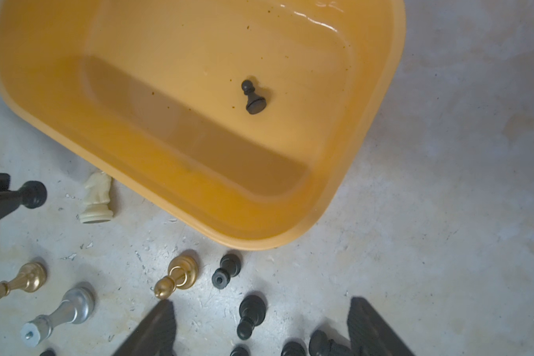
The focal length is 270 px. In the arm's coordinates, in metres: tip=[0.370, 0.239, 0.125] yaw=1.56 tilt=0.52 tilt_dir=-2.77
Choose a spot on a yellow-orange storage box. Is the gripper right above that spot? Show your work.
Yellow-orange storage box: at (24, 3)
Where the gripper would land: (294, 223)
Error right in the image ≈ -0.180 m
Error up in the image ≈ 0.144 m
Image right, in the arm's axes = (cos(yaw), sin(yaw)) = (cos(1.56), sin(1.56)) = (0.011, 1.000)
Image up, in the arm's axes = (-sin(yaw), cos(yaw)) = (-1.000, 0.011)
Move = error right × image right + error up × image up = -0.180 × (0.011, 1.000) + 0.144 × (-1.000, 0.011) = (-0.146, -0.178) m
New position = tip + move = (0.370, 0.239) + (-0.146, -0.178) = (0.224, 0.061) m
Distance to move = √((-0.146)² + (-0.178)²) = 0.230 m
Lined up (within 0.02 m)? 0.230 ≥ 0.02, so no
